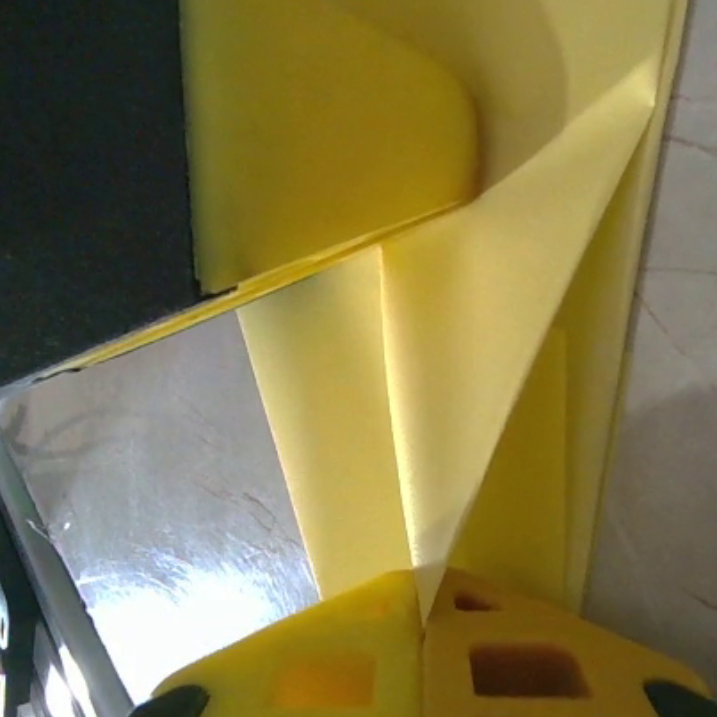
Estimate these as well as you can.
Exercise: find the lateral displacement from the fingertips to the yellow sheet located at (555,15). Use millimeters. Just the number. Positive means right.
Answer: 15
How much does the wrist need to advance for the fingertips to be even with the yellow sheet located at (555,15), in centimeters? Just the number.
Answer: 2
